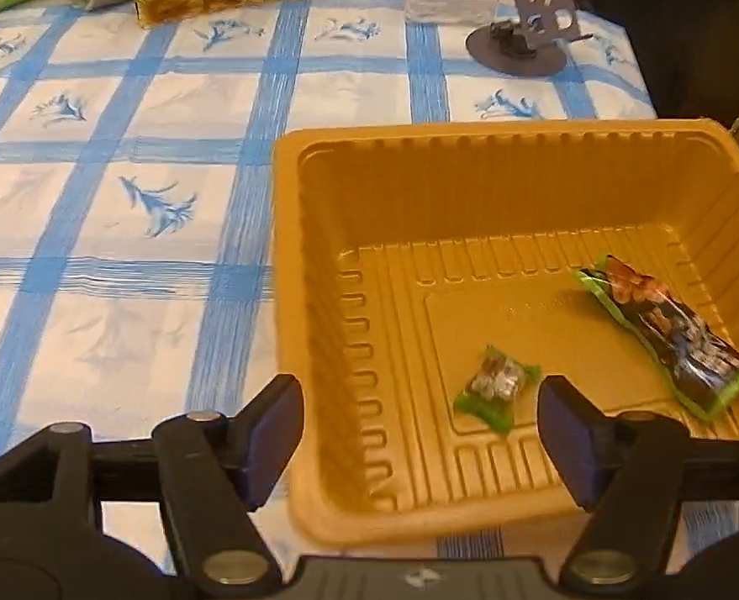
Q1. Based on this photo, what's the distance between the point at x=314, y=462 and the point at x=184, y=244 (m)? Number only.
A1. 0.196

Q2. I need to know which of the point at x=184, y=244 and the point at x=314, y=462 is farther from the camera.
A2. point at x=184, y=244

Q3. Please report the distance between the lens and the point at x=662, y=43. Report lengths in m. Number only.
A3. 0.913

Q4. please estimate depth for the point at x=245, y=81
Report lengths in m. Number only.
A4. 0.472

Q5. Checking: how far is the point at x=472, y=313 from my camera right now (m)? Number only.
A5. 0.339

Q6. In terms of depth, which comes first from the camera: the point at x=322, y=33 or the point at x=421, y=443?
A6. point at x=421, y=443

